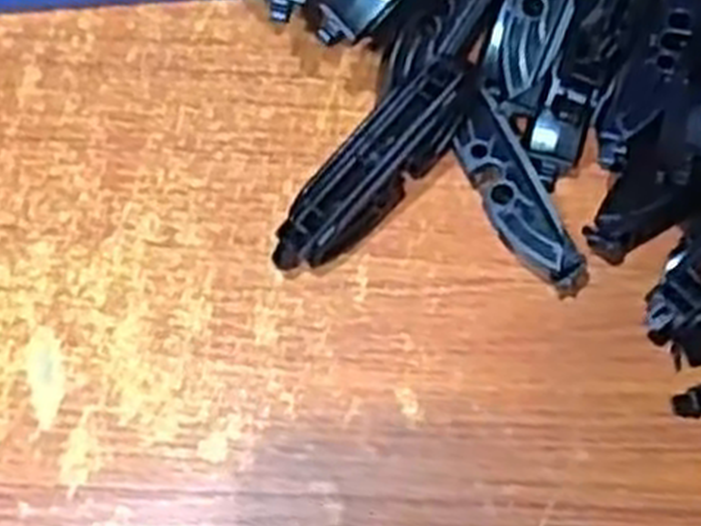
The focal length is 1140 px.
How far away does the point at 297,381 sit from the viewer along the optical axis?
1.115 ft

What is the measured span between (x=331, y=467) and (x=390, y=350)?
38mm

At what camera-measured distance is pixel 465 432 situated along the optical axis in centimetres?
33.2

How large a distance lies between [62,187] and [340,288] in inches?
3.70

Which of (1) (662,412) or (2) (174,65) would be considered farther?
(2) (174,65)

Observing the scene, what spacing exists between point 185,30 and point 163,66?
0.052ft

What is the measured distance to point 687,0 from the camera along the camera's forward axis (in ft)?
1.115

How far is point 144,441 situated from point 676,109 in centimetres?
18.0

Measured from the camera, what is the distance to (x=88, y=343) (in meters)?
0.346

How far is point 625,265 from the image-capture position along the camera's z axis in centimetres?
35.0

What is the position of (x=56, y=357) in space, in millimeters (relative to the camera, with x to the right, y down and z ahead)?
(-86, 27, 345)

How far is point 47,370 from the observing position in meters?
0.343

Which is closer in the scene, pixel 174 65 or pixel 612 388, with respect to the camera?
pixel 612 388

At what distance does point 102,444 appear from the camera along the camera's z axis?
335mm

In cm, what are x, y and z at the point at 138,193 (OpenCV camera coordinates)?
(-6.6, -2.2, 36.4)

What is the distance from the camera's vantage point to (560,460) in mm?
328

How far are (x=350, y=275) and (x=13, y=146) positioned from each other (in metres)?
0.117

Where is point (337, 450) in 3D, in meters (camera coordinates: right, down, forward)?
(-0.003, 0.053, 0.332)

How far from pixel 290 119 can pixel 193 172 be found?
0.036m

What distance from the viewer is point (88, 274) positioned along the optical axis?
354mm
